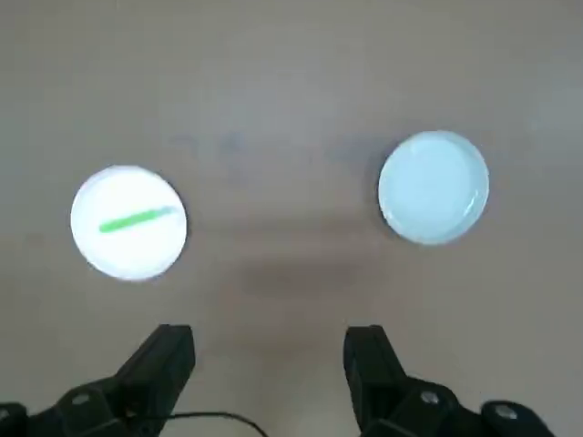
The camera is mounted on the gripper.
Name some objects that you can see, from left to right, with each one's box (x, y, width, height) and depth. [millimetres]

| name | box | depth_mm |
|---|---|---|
| white plate | [70, 166, 117, 115] | 572 |
| green marker | [99, 207, 76, 26] | 571 |
| white plate | [378, 131, 111, 114] | 586 |

